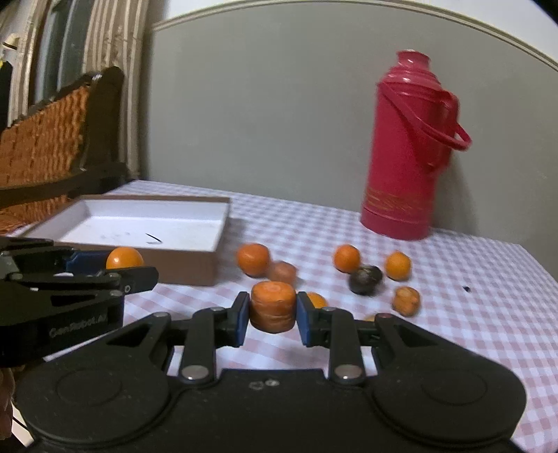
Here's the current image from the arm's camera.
> Range to the stubby carrot chunk near (273,306) in centimeters? Just the number.
12.6
> Determine whether the point at (390,167) is positioned farther from the camera than the point at (394,267). (yes/no)
Yes
> Could you estimate how far the point at (334,25) is from the camera in centimeters? Just the number.
45.2
> Which of the point at (166,163) and the point at (144,304) is the camera farther from?
point at (166,163)
> Using depth, how far is the stubby carrot chunk near (273,306) from the point at (279,324) in centimeters? Just the number.
1.1
